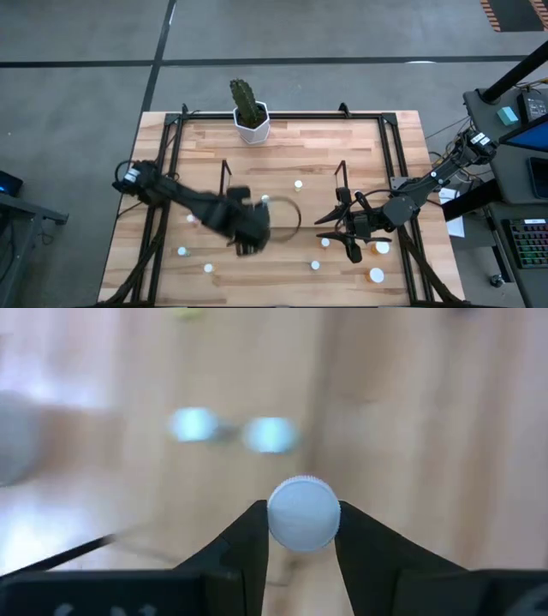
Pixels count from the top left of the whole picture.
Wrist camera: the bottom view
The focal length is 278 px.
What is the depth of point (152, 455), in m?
0.286
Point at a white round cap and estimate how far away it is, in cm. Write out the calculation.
Pixel: (304, 513)
Endpoints: (304, 476), (304, 552)
Apparent size = 552 - 476 = 76 px
Actual size ≈ 2.7 cm
Distance = focal length * actual size / apparent size = 278 * 2.7 / 76 = 9.9 cm
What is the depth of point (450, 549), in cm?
28.3
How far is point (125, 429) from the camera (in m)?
0.291
